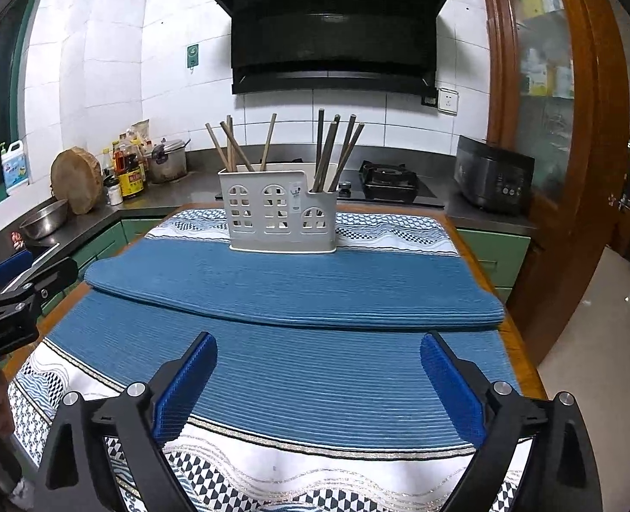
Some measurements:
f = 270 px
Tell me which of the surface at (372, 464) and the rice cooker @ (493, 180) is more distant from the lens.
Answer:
The rice cooker @ (493, 180).
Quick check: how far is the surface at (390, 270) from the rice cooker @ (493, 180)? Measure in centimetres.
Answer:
About 59.9 centimetres.
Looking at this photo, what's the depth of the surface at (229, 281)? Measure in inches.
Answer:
About 15.1 inches.
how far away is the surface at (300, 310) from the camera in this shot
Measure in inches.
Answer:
About 12.8 inches.
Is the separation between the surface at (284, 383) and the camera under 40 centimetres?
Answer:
Yes.
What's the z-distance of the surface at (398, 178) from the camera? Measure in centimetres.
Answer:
About 89.7 centimetres.
